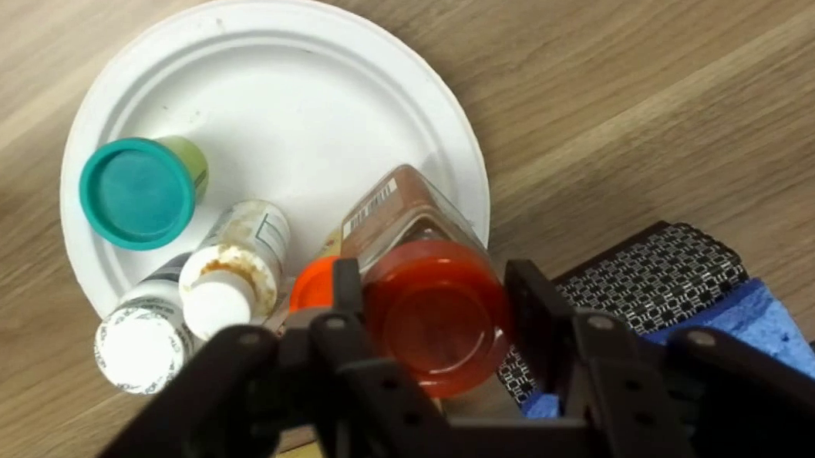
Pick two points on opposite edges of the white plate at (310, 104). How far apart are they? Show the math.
Actual span ≈ 20.2 cm
Edges: (61, 178), (456, 100)
Span in pixels = √((456 - 61)² + (178 - 100)²) = 403 px
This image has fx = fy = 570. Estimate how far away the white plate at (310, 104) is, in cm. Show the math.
Distance = focal length × actual span / span in pixels = 570 × 20.2 / 403 = 28.6 cm
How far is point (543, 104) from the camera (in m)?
0.283
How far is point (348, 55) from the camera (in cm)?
26.4
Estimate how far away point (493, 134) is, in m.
0.289
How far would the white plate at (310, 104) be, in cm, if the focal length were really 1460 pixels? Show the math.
Distance = focal length × actual span / span in pixels = 1460 × 20.2 / 403 = 73.2 cm
